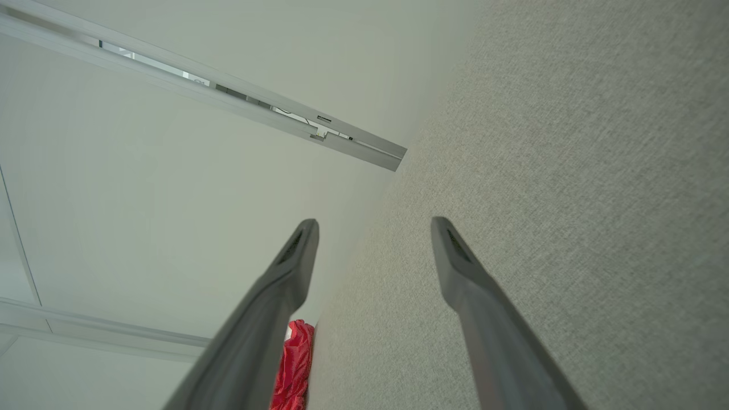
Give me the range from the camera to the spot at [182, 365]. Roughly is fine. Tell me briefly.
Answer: Roughly 1058mm from the viewpoint.
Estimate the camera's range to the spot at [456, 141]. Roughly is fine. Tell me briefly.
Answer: It's roughly 294mm from the lens.
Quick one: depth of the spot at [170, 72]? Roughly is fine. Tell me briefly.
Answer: Approximately 620mm.
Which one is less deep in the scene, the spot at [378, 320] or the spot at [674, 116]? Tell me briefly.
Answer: Going with the spot at [674, 116].
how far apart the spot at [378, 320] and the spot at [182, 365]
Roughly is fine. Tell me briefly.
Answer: Looks like 1131mm.
